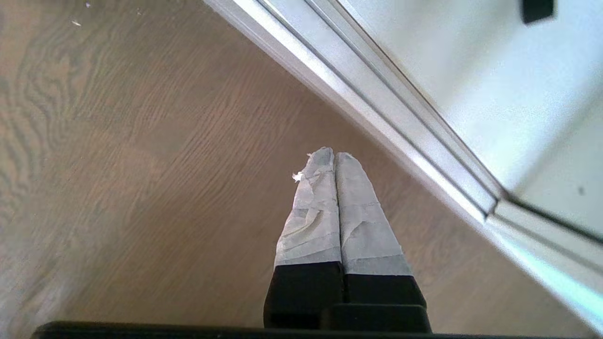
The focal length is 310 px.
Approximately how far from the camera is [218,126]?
18.70 inches

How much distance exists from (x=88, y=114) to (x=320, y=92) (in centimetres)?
32.1

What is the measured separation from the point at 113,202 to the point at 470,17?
637 mm

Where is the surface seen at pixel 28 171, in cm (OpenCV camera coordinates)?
(-35.2, -0.3, 38.8)

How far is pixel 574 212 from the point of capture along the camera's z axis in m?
0.588

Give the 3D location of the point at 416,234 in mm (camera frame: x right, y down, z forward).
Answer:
(293, 157, 792)

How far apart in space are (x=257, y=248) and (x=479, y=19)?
0.567m

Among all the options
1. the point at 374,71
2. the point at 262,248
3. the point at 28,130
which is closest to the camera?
the point at 28,130

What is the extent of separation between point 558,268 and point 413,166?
0.305 m

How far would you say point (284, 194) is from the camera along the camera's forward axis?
57.3 cm

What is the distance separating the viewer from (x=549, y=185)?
644 millimetres

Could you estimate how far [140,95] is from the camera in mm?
414

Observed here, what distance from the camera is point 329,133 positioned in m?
0.567

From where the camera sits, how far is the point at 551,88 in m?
0.667

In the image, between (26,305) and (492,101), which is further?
(492,101)

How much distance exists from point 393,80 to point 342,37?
4.67 inches

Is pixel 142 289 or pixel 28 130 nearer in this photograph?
pixel 28 130

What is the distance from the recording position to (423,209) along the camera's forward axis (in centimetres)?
76.6

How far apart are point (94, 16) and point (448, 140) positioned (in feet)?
1.974

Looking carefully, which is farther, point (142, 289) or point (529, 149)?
point (529, 149)

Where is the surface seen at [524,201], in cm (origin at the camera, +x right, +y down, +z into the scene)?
(48.3, 6.0, 66.4)

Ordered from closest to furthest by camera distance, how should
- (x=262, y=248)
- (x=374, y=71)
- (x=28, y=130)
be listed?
(x=28, y=130), (x=374, y=71), (x=262, y=248)

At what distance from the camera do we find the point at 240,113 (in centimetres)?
48.3
